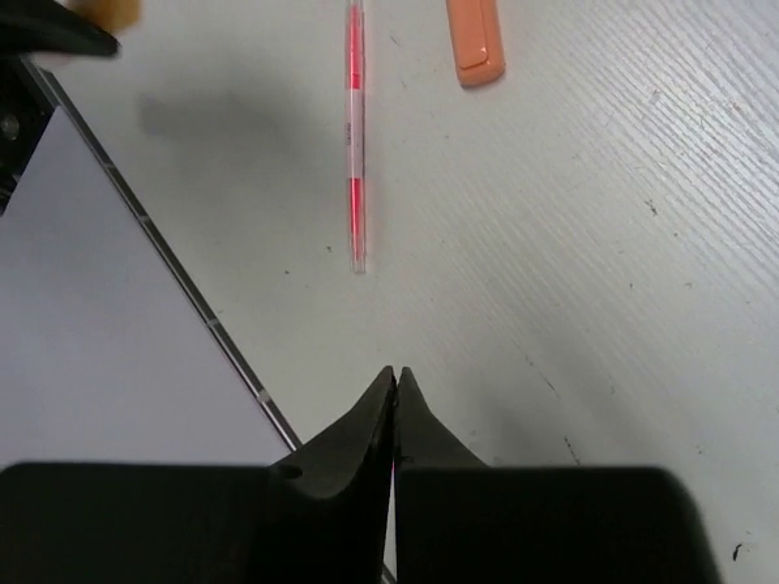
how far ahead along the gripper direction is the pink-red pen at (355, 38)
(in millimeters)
Approximately 214mm.
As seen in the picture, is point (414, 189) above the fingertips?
Yes.
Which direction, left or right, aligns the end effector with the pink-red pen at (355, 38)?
For the pink-red pen at (355, 38), it's left.
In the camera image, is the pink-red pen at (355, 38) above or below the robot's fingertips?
In the camera image, the pink-red pen at (355, 38) is above the robot's fingertips.
